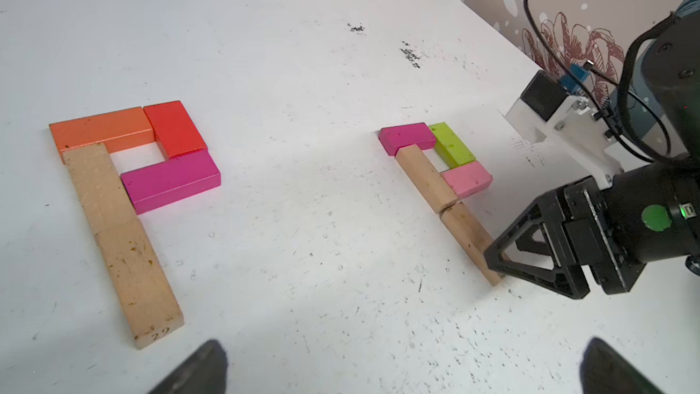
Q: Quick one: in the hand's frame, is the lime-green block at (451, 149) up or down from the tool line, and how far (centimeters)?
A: Down 9.8 centimeters.
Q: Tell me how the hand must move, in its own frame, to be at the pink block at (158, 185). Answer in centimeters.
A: Left 17.9 centimeters / down 5.4 centimeters / forward 16.5 centimeters.
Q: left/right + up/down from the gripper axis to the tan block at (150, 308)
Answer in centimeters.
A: Left 14.8 centimeters / down 8.6 centimeters.
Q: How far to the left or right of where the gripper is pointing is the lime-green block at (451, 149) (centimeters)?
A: Right 5.9 centimeters.
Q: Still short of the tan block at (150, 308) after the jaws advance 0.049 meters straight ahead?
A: Yes.
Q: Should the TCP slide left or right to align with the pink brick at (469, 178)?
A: Right.
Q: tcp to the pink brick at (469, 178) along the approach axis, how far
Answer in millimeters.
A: 271 millimeters.
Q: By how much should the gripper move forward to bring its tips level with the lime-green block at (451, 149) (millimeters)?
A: 307 millimeters.
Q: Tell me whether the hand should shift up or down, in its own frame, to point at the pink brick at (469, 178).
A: Down.
